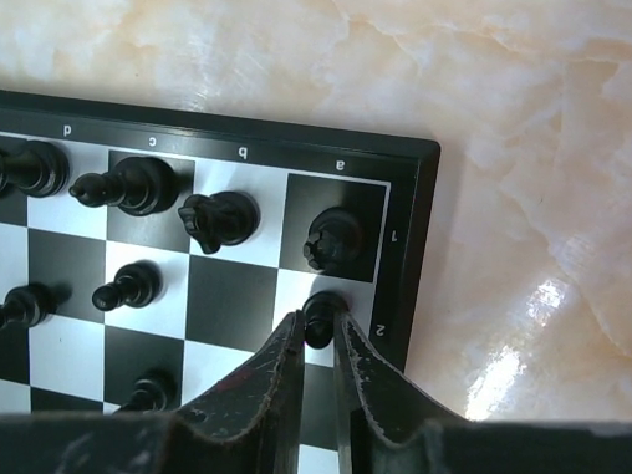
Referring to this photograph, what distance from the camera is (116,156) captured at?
168 millimetres

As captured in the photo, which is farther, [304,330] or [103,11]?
[103,11]

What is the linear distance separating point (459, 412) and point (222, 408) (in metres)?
0.125

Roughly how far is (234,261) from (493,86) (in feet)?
0.335

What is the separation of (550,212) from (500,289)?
0.100ft

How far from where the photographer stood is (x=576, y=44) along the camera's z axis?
14.9cm

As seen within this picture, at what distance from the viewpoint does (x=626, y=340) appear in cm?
15.9

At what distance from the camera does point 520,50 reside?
0.502 ft

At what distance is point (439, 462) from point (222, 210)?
119 mm

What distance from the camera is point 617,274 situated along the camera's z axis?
6.18 inches

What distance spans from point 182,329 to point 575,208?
140mm

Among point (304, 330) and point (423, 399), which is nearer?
point (423, 399)

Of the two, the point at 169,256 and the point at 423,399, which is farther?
the point at 169,256

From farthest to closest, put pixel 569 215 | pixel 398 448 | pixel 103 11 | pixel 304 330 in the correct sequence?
1. pixel 103 11
2. pixel 569 215
3. pixel 304 330
4. pixel 398 448

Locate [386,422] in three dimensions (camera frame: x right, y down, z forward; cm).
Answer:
(1.0, 2.7, 6.9)

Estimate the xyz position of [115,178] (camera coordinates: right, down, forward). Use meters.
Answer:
(-0.059, -0.017, 0.145)

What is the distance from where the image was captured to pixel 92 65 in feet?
0.599

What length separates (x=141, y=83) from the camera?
7.08 inches

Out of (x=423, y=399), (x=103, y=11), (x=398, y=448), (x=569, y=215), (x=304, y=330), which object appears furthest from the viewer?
(x=103, y=11)

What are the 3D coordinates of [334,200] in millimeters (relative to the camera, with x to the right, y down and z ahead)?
(6, -11, 156)

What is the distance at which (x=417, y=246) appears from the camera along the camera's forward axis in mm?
153

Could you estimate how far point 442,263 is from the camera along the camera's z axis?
16.8 centimetres

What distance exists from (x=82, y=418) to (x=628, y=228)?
16.9 cm
